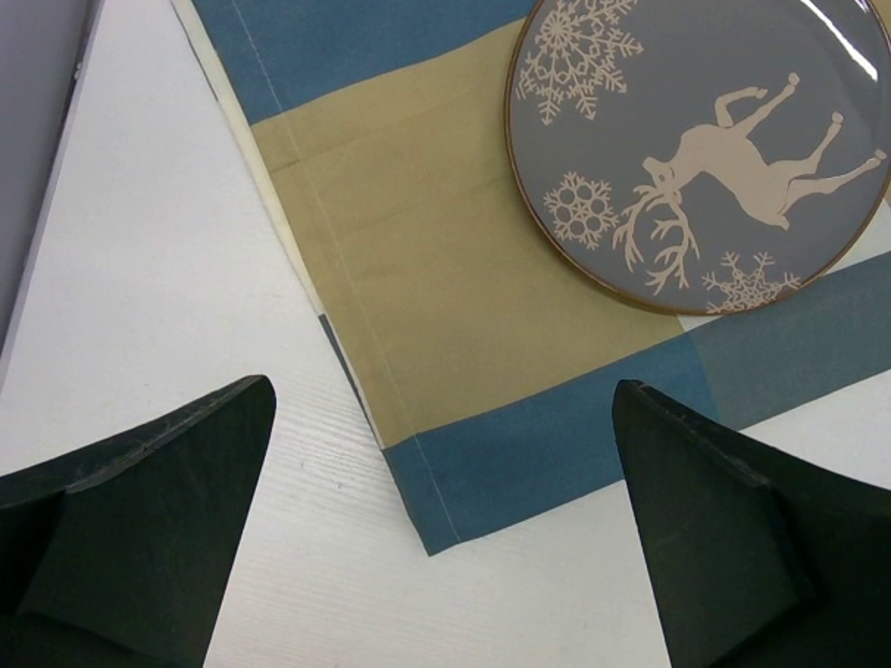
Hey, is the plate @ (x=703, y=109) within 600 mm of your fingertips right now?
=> yes
